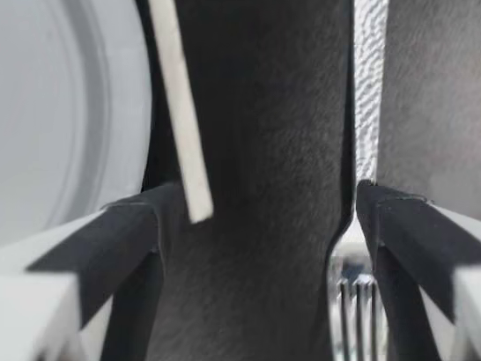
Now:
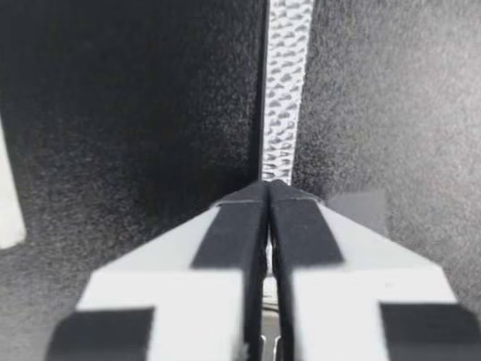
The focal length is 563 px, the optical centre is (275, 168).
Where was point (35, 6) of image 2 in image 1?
[222, 47]
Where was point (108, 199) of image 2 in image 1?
[271, 182]
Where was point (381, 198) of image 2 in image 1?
[469, 175]
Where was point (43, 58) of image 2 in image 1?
[227, 83]
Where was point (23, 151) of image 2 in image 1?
[212, 149]
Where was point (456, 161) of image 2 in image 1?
out of view
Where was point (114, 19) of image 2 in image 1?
[276, 53]
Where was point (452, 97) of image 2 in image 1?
out of view
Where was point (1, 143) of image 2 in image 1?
[197, 144]
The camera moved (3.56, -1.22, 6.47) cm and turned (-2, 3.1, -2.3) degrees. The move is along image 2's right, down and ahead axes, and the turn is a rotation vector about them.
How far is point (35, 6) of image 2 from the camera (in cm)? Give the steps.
In image 1: (222, 47)
Lens distortion: small
Without the rotation = (222, 47) rotated by (2, -3.1, 2.3) degrees = (196, 23)
Disparity in x = 196 - 35 = 161 px
Pixels from centre = 196 - 275 = -79 px
Depth = (focal length · move right - pixels from centre · move ahead) / disparity = (563 · 3.56 - (-79) · 6.47) / 161 = (2004.28 - (-511.13)) / 161 = 2515.41 / 161 = 15.6 cm
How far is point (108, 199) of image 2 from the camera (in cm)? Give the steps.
In image 1: (271, 182)
Lens distortion: small
Without the rotation = (271, 182) rotated by (2, -3.1, 2.3) degrees = (240, 162)
Disparity in x = 240 - 108 = 132 px
Pixels from centre = 240 - 275 = -35 px
Depth = (focal length · move right - pixels from centre · move ahead) / disparity = (563 · 3.56 - (-35) · 6.47) / 132 = (2004.28 - (-226.45)) / 132 = 2230.73 / 132 = 16.9 cm
